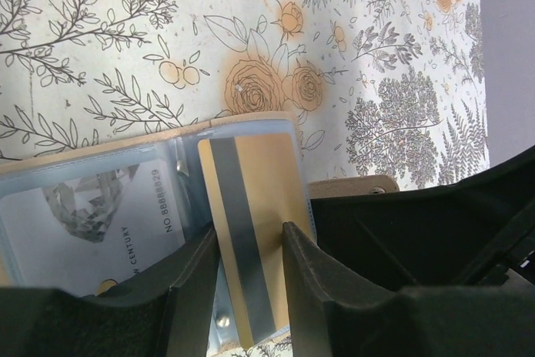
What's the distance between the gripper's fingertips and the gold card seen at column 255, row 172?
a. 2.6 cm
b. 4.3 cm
a.
